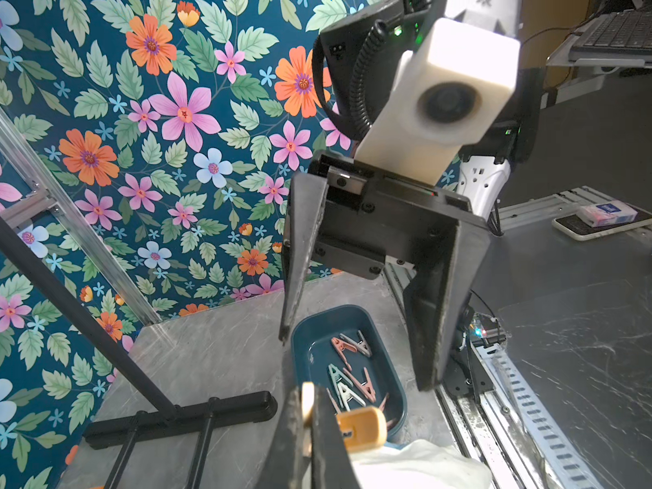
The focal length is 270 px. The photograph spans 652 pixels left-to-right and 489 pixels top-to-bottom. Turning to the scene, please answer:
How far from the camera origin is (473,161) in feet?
1.430

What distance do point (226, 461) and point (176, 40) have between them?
69.9 centimetres

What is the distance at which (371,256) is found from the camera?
0.589 feet

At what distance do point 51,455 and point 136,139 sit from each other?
61.4 cm

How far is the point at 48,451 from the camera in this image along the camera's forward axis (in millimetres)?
498

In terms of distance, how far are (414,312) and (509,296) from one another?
21.65 inches

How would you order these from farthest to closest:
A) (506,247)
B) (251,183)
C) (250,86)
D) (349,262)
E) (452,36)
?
(506,247), (251,183), (250,86), (349,262), (452,36)

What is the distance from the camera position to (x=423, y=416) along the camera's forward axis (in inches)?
17.85

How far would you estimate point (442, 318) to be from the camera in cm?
12.7

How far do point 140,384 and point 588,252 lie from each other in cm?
93.9

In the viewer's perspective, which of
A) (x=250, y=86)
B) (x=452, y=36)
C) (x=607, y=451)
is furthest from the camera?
(x=250, y=86)

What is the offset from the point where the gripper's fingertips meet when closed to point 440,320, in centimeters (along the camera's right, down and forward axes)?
(5.7, -1.9, 3.3)

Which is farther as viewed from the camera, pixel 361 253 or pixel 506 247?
pixel 506 247

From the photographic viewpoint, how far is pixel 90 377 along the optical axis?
615mm

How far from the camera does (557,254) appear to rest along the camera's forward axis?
655mm

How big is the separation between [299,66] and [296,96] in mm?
50

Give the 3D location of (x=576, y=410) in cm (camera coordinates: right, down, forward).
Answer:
(36.7, 22.8, 41.8)

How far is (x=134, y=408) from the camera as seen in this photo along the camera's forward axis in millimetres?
577

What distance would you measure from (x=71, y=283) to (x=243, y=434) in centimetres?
53.4

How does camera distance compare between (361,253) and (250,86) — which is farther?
(250,86)

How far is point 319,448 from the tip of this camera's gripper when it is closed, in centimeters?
3.1

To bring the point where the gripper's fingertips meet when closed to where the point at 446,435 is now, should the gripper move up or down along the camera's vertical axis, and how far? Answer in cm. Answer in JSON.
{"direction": "down", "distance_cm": 22.3}

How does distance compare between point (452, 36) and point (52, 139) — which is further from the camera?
point (52, 139)

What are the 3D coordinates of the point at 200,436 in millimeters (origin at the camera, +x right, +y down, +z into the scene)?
(-222, 318, 469)

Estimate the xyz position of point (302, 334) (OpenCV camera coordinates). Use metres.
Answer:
(-0.051, 0.180, 0.577)

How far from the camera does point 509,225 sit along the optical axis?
0.770 m

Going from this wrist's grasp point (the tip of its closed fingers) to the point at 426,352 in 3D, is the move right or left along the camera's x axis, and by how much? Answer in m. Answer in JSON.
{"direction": "right", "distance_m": 0.052}
